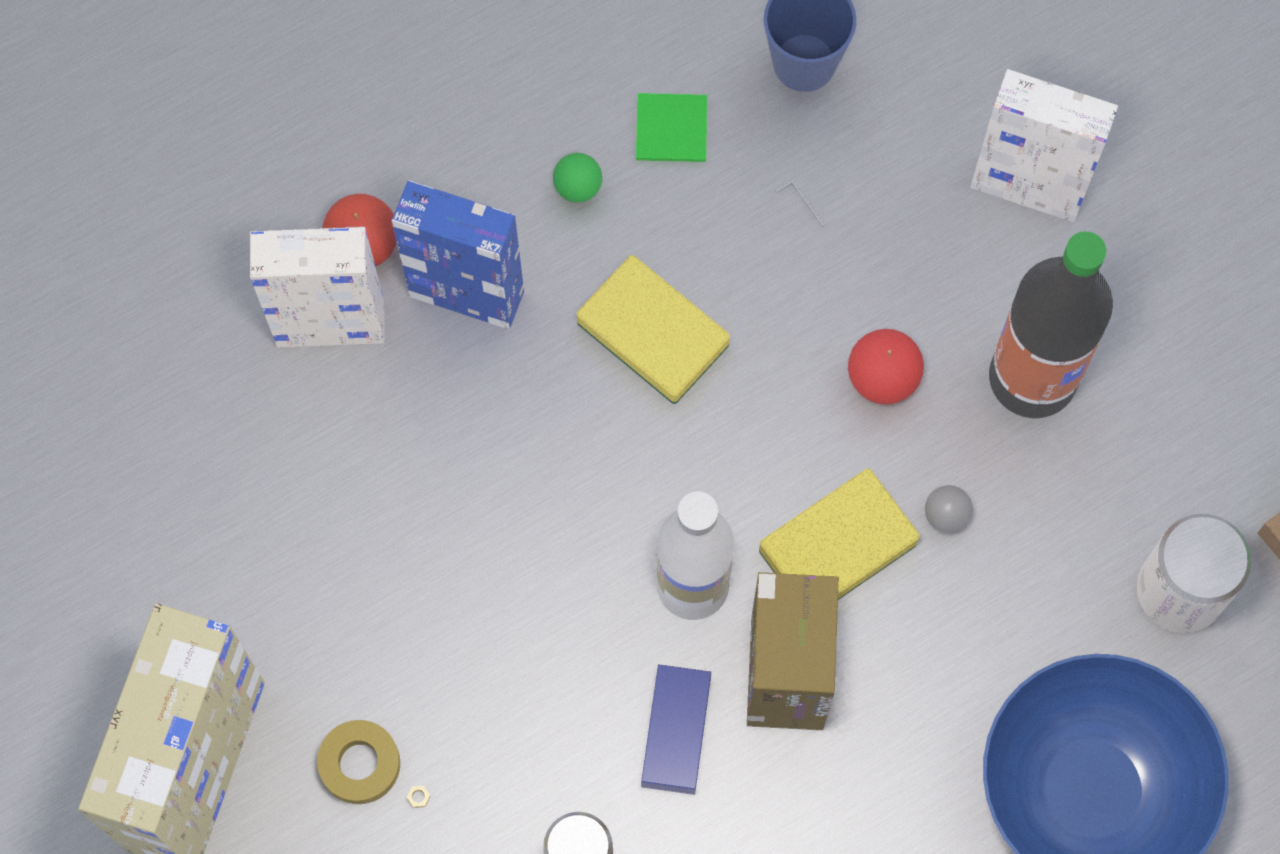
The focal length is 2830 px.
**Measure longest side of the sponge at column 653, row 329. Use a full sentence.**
Measured along its longest side, the sponge at column 653, row 329 is about 0.12 metres.

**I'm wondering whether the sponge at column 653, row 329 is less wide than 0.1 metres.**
Yes.

